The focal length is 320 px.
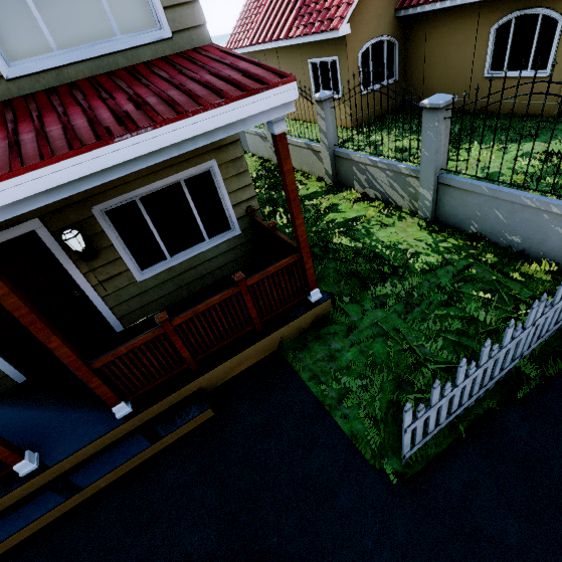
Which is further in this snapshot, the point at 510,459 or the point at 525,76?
the point at 525,76

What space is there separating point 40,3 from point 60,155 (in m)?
2.43

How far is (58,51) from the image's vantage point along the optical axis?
390cm

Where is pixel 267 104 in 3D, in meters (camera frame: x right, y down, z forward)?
(-0.13, -1.80, 3.31)

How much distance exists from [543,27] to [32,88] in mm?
12513

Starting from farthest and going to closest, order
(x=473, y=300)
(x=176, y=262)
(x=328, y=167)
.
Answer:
(x=328, y=167)
(x=176, y=262)
(x=473, y=300)

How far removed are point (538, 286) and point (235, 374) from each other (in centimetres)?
493

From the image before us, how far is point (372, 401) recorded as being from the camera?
164 inches

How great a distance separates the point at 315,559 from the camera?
309cm

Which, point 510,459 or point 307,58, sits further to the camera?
point 307,58

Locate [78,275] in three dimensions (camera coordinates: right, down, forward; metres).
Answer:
(-3.10, -0.07, 5.05)

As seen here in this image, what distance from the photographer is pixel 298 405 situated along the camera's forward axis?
4.32 meters

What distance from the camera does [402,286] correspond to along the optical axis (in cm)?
560

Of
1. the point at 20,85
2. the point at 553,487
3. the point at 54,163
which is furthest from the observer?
the point at 20,85

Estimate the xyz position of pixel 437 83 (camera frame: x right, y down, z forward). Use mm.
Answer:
(6045, -7551, 12325)

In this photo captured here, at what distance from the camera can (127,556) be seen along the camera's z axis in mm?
3440

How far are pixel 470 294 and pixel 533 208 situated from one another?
1669 millimetres

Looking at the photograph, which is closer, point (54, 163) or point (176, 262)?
point (54, 163)

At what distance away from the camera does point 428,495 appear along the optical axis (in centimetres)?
327

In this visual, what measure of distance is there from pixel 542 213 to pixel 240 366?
5.28 meters

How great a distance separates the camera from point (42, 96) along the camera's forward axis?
150 inches

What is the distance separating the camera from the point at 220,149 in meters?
5.28

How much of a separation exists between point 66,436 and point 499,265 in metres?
7.12
